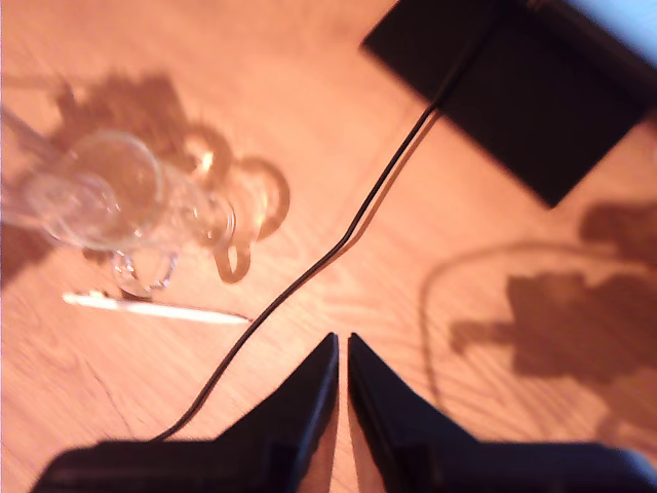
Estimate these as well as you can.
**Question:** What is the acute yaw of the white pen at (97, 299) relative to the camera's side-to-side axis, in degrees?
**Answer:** 8

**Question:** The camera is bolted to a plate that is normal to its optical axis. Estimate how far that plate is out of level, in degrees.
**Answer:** 11

